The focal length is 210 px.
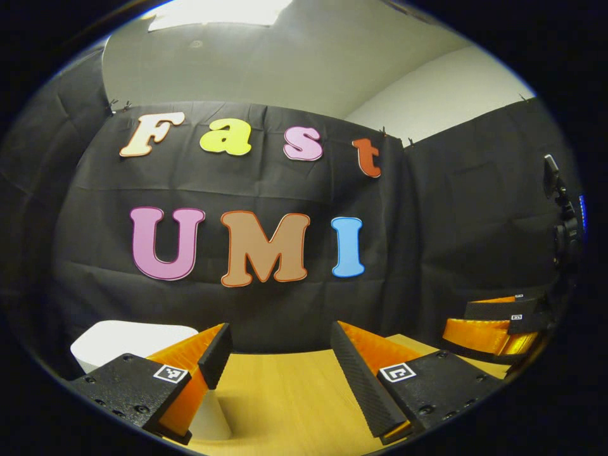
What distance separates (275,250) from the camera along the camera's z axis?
2.288ft

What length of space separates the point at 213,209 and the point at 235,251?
7.36 inches

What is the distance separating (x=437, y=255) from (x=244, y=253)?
0.81 metres

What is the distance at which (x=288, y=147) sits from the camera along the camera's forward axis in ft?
2.62

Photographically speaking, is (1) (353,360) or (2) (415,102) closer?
(1) (353,360)

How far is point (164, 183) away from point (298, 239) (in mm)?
566

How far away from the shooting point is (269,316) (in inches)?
25.89

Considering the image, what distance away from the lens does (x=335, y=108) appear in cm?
176.2

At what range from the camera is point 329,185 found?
0.79 m

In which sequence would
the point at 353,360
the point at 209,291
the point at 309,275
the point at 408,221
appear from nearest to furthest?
the point at 353,360 < the point at 209,291 < the point at 309,275 < the point at 408,221

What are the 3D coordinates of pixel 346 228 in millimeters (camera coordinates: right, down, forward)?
(168, 1, 786)

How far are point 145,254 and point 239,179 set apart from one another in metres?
0.48

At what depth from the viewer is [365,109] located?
159.5 cm

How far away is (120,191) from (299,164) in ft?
2.48

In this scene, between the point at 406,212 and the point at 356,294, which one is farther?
the point at 406,212

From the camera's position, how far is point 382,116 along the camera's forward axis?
53.11 inches

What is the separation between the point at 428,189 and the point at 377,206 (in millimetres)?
311

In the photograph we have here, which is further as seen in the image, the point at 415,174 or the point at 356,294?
the point at 415,174

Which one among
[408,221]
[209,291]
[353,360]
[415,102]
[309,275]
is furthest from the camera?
[415,102]

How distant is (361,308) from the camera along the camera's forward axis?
0.76m

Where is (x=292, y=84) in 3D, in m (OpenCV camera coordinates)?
(-0.058, -1.556, 1.451)

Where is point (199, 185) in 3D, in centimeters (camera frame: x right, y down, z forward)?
(-38.0, -18.2, 65.2)

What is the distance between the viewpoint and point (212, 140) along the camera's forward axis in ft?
2.33
